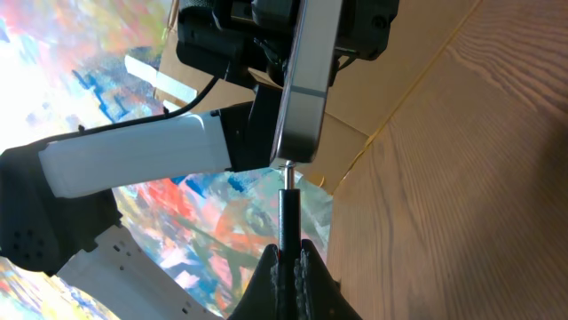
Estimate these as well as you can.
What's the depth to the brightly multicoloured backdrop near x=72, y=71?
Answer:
87.0 cm.
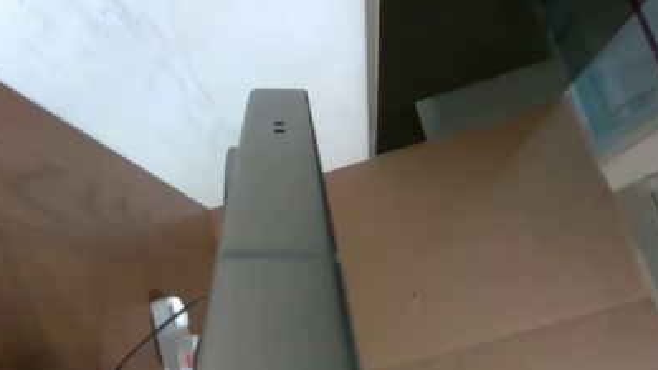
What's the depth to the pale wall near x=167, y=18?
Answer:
48.9 cm.
